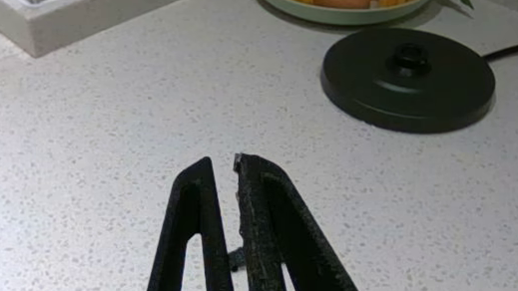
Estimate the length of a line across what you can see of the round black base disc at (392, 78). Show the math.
Physical size ~ 13.8 cm
Opposite edges: (322, 69), (493, 91)
Apparent size = sqrt((493 - 322)**2 + (91 - 69)**2) = 172 px
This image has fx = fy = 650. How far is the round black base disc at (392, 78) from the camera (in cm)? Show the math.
Distance from the camera = focal length * physical size / apparent size = 650 * 13.8 / 172 = 52.2 cm
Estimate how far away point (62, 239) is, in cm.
43.3
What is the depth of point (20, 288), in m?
0.403
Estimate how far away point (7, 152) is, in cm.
50.2
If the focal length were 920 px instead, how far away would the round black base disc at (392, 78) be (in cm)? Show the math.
Distance from the camera = focal length * physical size / apparent size = 920 * 13.8 / 172 = 73.8 cm
